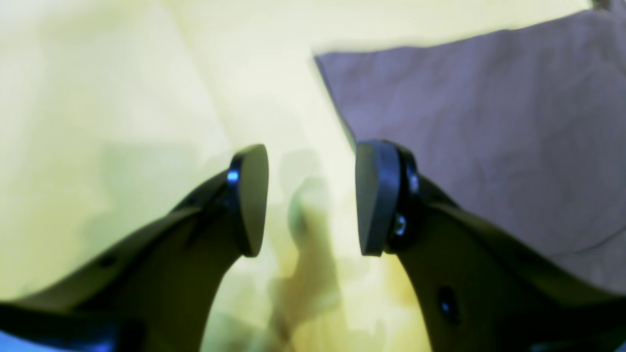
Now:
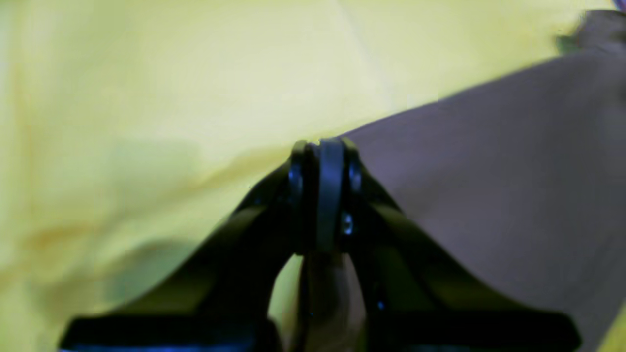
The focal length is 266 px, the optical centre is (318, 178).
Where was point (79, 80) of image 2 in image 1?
out of view
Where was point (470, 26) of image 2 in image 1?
out of view
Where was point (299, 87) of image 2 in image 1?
out of view
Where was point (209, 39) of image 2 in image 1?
out of view
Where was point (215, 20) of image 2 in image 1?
out of view
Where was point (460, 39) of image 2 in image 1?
out of view
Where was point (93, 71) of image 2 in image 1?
out of view
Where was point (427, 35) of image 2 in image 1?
out of view
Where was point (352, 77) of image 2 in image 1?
out of view
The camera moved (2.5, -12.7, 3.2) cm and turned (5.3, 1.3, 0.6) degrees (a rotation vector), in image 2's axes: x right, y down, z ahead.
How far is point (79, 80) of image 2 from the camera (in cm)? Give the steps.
In image 1: out of view, so can't triangulate
Estimated depth ≈ 16.3 cm
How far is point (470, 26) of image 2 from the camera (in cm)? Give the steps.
In image 1: out of view, so can't triangulate
Estimated depth ≈ 27.3 cm
